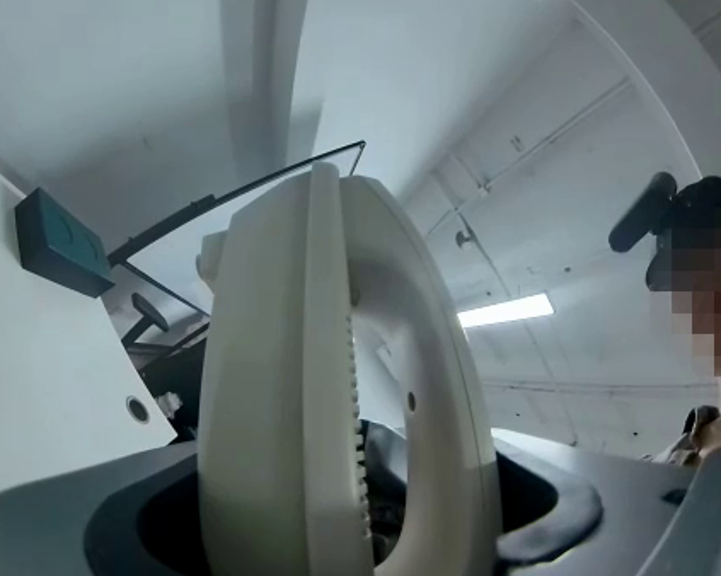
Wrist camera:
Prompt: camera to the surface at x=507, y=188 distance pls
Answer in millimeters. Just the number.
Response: 1874

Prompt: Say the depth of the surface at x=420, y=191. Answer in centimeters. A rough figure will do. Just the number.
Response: 245

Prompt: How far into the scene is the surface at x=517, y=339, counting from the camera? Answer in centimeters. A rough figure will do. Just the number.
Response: 272

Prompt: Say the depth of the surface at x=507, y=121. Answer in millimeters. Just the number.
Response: 1537

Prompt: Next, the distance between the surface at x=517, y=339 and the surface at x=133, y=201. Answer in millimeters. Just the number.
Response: 3435

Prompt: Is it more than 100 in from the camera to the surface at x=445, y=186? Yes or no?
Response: No.

